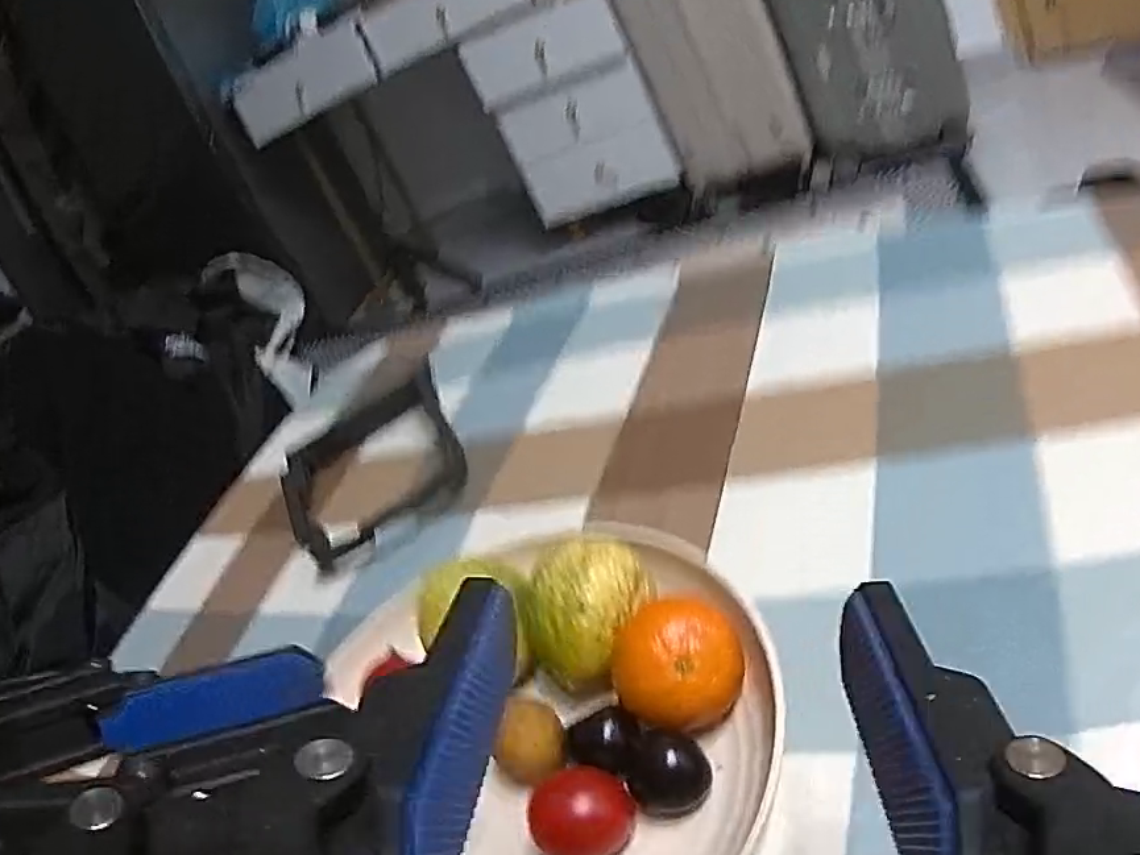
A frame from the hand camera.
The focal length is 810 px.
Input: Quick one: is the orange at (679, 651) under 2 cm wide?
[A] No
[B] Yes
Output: A
